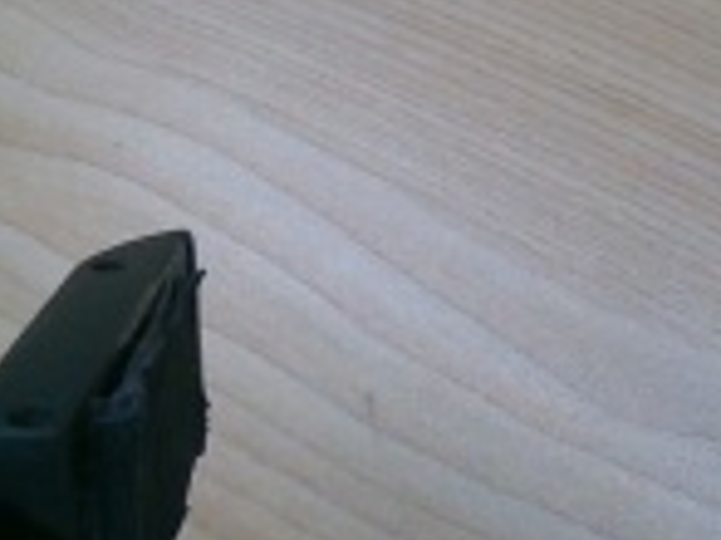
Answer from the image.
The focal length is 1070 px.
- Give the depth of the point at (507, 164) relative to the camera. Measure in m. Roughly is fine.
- 0.20 metres
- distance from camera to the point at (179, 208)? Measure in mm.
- 201 millimetres
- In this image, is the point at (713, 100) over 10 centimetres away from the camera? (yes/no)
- Yes
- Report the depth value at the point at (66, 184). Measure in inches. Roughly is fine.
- 8 inches
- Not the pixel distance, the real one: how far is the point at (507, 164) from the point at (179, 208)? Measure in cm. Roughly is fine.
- 6 centimetres
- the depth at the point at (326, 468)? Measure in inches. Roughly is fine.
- 7 inches
